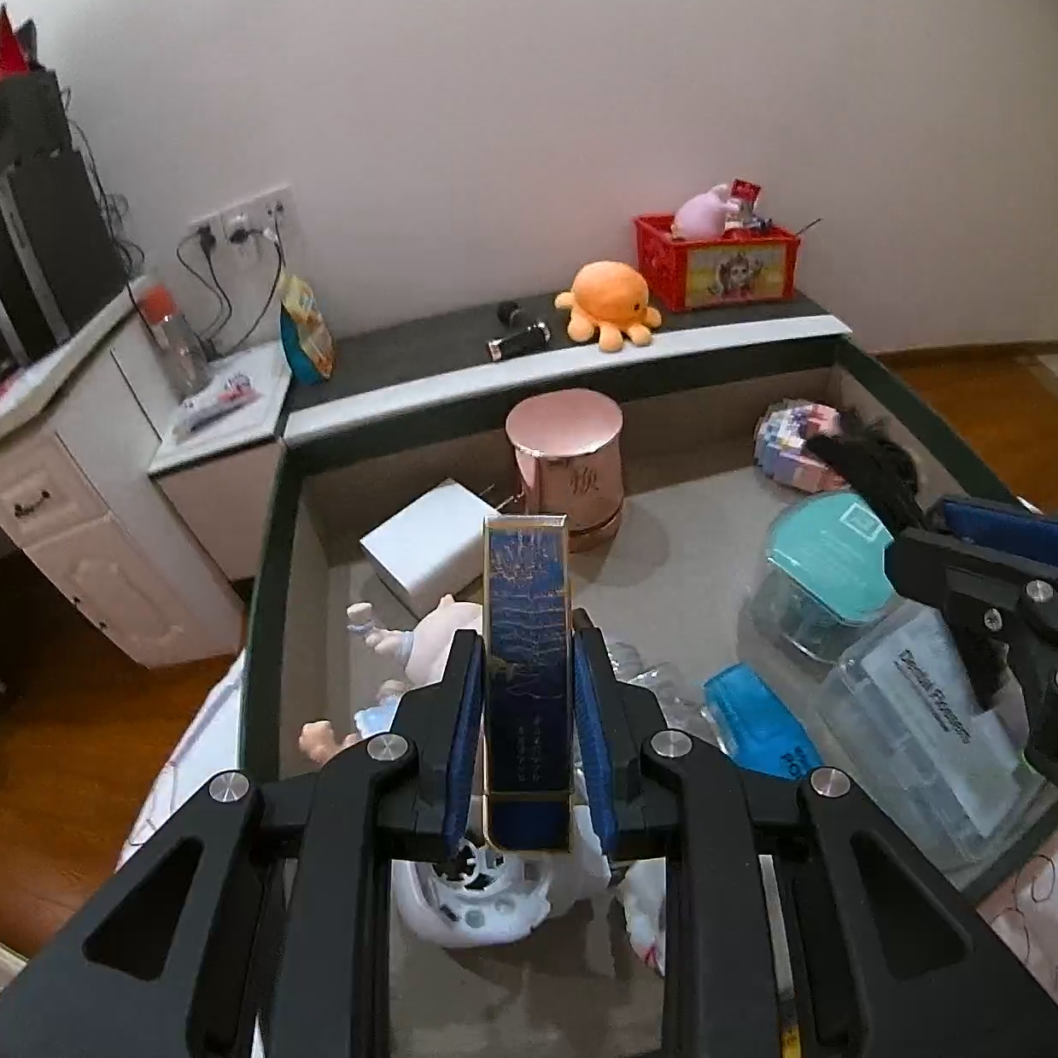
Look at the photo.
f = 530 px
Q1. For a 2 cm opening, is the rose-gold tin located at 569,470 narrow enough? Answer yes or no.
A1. no

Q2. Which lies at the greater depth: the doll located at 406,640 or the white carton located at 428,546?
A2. white carton

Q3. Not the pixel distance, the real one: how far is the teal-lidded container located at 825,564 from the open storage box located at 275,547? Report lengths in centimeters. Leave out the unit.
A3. 19.2

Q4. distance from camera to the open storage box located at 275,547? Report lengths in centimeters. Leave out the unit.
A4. 17.5

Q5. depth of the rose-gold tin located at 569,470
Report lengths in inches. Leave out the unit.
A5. 7.5

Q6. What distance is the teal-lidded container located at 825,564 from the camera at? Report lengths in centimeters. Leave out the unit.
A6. 15.6

